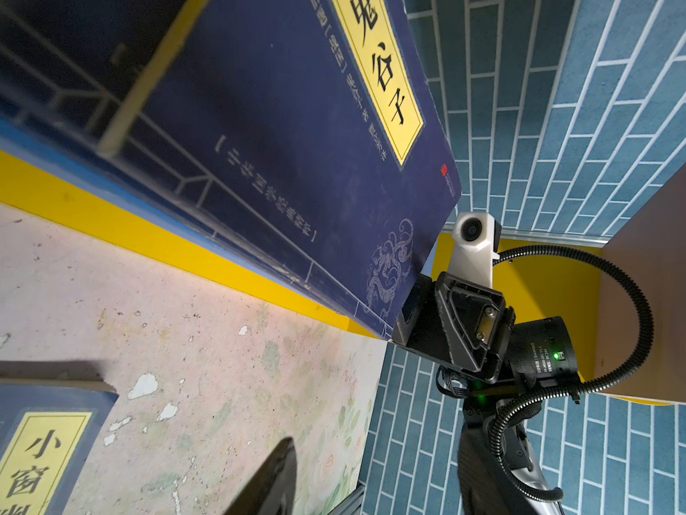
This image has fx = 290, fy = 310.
The top book located at (272, 127), when compared with the yellow label located at (375, 40) in the photo, sits on the left.
Looking at the image, the yellow label located at (375, 40) is positioned relative to the top book located at (272, 127) in this vertical direction: up.
